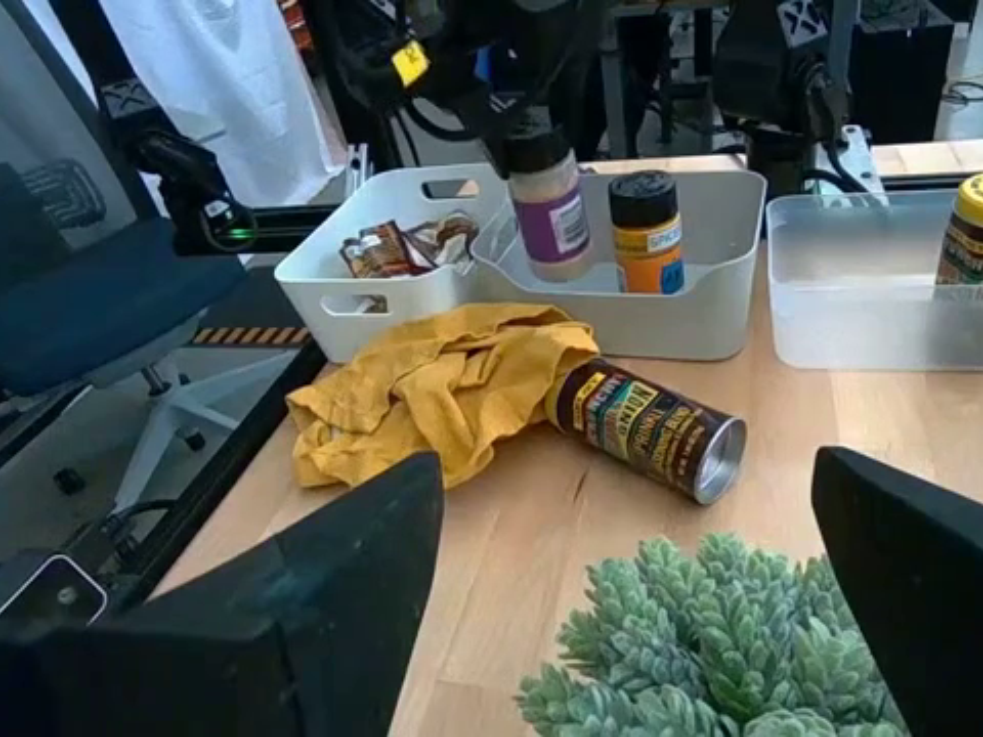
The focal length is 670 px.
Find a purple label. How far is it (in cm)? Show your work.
Location: (553, 222)
Edge pixels: (523, 234), (586, 220)
Apparent size = √((586 − 523)² + (234 − 220)²) = 65 px
Physical size ≈ 4.4 cm
Distance from the camera = focal length × physical size ÷ apparent size = 670 × 4.4 ÷ 65 = 45.4 cm
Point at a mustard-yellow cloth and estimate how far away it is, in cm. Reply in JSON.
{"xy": [439, 389], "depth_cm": 37.9}
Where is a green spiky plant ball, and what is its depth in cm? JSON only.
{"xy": [717, 652], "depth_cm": 16.1}
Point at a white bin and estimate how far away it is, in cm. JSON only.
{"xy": [863, 316], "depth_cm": 39.9}
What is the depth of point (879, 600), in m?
0.09
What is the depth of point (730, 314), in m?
0.43
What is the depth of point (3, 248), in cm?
154.9
